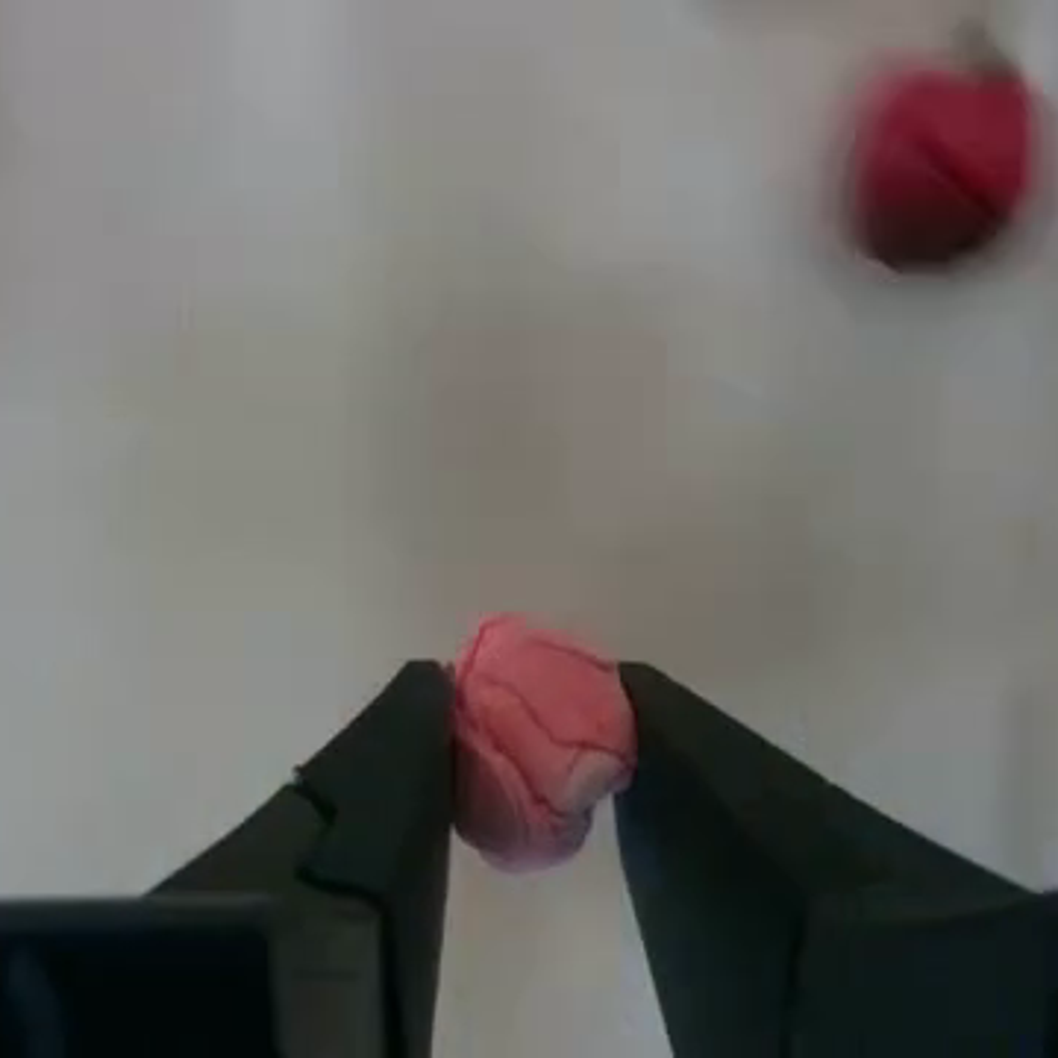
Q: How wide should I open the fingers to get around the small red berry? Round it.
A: About 2 cm
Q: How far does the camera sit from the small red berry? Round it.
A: About 10 cm
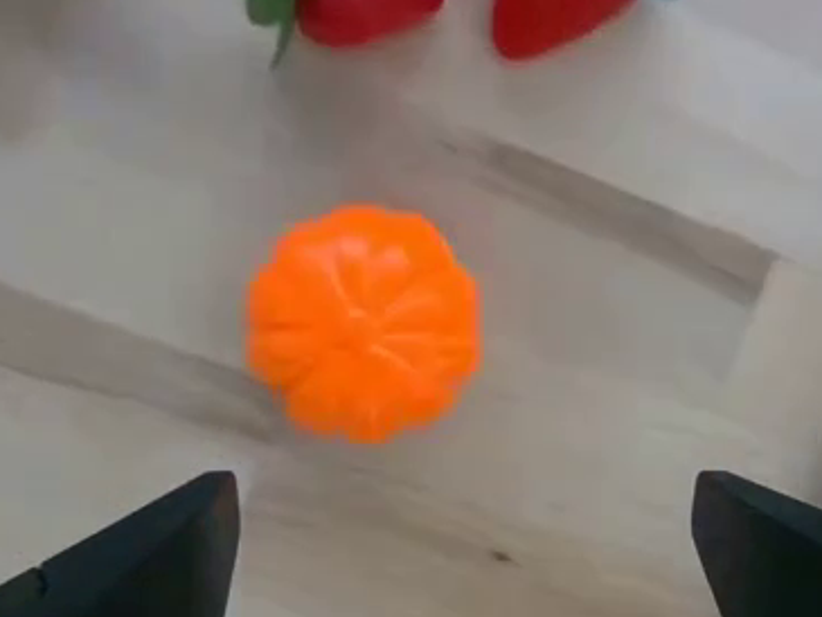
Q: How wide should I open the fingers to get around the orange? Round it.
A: About 5 cm
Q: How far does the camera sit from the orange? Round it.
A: About 15 cm
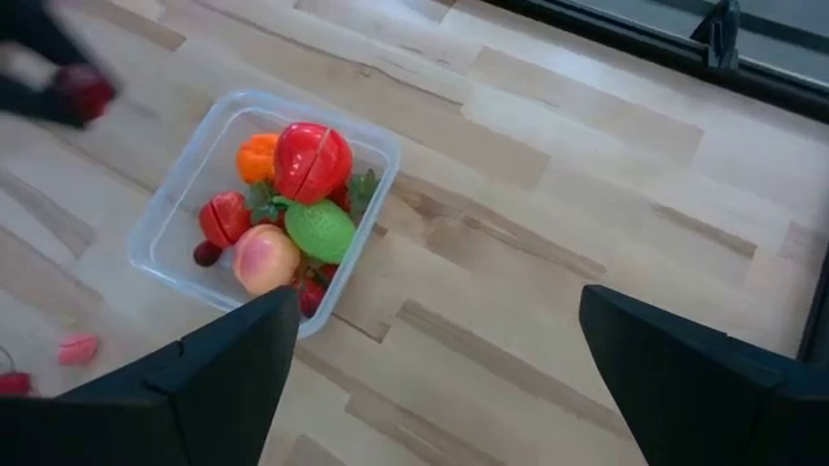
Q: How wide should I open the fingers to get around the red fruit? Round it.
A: About 6 cm
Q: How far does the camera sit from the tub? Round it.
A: About 34 cm
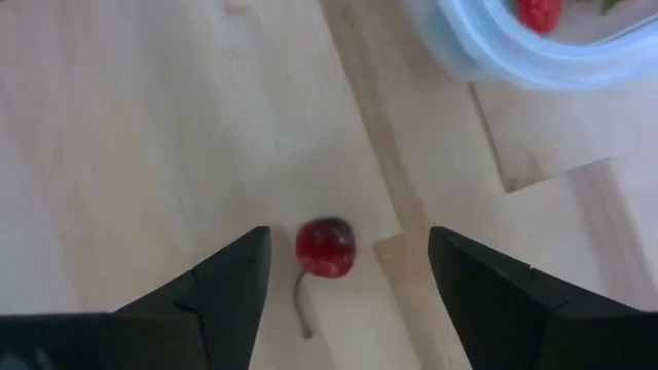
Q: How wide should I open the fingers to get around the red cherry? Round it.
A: About 2 cm
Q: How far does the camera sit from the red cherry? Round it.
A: About 12 cm
